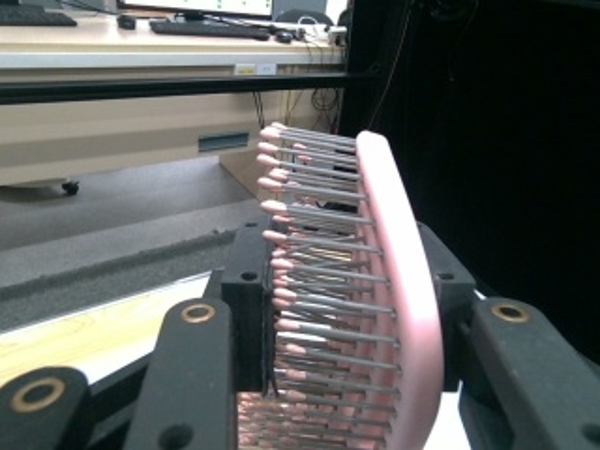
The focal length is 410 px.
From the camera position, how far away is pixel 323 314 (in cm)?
9.0

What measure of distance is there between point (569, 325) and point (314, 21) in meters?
1.616

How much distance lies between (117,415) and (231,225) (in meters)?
1.756

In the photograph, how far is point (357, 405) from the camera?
8.4 cm

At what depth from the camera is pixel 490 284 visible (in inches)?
57.89

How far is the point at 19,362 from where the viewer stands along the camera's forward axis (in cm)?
43.6

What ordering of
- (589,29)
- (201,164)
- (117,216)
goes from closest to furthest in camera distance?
1. (589,29)
2. (117,216)
3. (201,164)

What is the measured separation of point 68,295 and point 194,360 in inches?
59.49

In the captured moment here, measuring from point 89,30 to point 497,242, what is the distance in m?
1.532

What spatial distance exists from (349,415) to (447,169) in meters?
1.559

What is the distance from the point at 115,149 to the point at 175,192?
60.2 centimetres

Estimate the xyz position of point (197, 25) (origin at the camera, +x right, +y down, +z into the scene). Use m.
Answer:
(-0.384, -0.749, 1.509)

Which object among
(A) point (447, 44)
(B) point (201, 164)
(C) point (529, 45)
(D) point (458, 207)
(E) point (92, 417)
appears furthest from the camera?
(B) point (201, 164)

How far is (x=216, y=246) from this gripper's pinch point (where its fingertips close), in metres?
1.594

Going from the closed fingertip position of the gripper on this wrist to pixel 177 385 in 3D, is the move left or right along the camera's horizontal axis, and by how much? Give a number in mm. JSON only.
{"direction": "left", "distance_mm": 24}

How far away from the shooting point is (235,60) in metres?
1.413

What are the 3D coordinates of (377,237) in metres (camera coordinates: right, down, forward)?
(0.016, 0.003, 0.085)

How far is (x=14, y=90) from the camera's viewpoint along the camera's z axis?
33.32 inches

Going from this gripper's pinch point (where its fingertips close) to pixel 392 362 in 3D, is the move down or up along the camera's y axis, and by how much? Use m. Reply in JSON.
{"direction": "down", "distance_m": 0.019}

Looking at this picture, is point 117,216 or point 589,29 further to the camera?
point 117,216

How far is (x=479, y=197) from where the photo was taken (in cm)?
143.1

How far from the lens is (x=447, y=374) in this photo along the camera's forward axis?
0.082 meters

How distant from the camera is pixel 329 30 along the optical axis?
5.810ft

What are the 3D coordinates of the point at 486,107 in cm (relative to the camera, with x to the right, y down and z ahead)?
(60.4, -38.0, 132.9)

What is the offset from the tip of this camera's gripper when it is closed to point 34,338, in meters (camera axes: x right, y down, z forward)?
(-0.317, 0.125, 0.351)

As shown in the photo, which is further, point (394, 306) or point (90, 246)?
point (90, 246)

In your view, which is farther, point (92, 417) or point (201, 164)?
point (201, 164)
